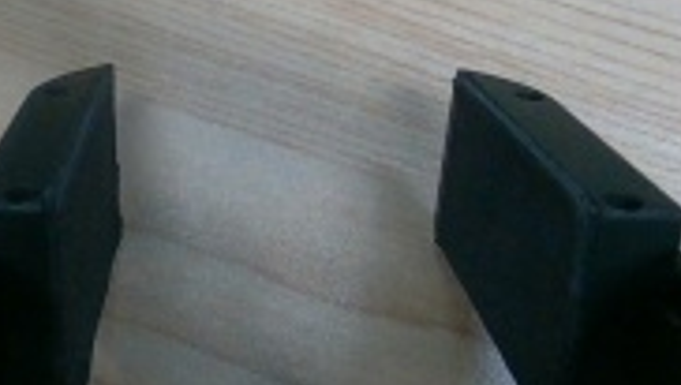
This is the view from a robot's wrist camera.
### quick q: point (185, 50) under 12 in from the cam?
Yes

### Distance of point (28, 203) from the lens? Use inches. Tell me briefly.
2.5 in or so.

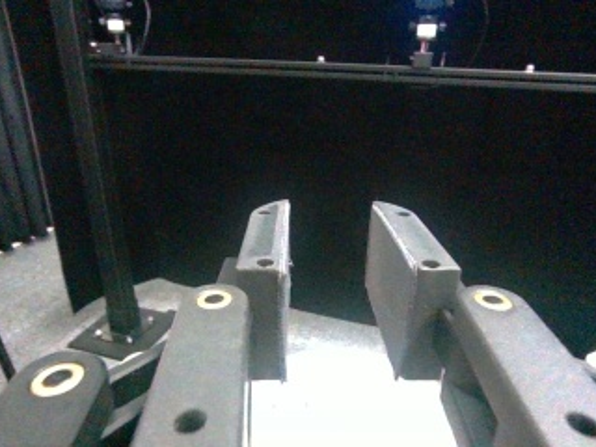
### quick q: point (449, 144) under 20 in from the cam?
No

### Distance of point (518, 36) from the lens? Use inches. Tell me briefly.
38.8 in or so.

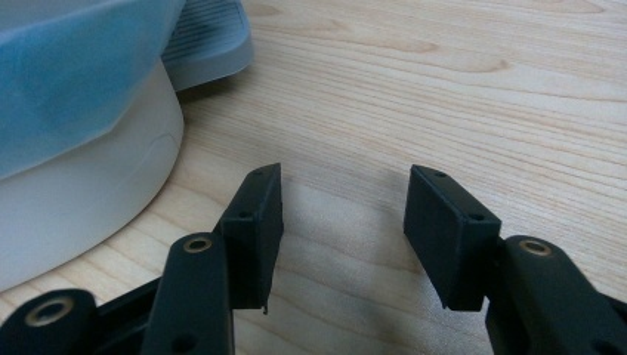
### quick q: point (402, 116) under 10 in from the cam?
Yes

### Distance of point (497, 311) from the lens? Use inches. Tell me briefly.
2.7 in or so.

